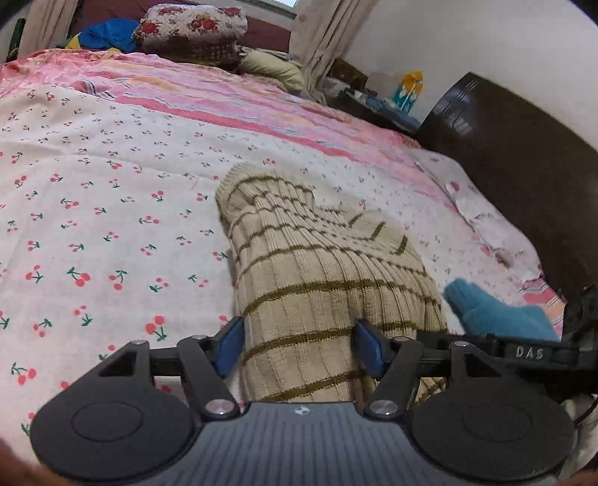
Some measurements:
<question>is the camera less than 50 in away from the spot at pixel (384, 140)
Format: JSON</question>
<answer>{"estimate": true}</answer>
<question>Report the depth value at the spot at pixel (314, 356). Use inches. Format: JSON</question>
<answer>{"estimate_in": 5.2}</answer>
<question>the depth at the spot at pixel (244, 391) (inches)? Format: JSON</question>
<answer>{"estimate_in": 5.3}</answer>
<question>Is the separation between the spot at pixel (249, 353) and the camera under 2.8 in? Format: JSON</question>
<answer>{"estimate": false}</answer>
<question>What distance is the spot at pixel (270, 29) from the camera at (inches)? Format: JSON</question>
<answer>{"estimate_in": 53.0}</answer>
<question>is the spot at pixel (486, 385) nearer to camera compared to the spot at pixel (414, 120)
Format: JSON</question>
<answer>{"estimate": true}</answer>
